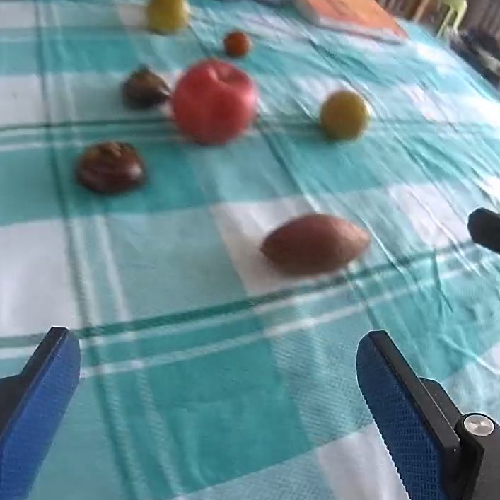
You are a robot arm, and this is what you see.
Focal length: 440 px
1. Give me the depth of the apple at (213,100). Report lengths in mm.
That's 313 mm.
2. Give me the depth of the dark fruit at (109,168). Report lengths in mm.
That's 274 mm.
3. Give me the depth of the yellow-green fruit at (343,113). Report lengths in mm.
That's 384 mm.
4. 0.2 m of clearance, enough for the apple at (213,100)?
yep
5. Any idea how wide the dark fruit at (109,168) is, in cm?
Probably around 4.7 cm.
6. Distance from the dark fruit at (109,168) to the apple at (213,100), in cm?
Around 9.5 cm.
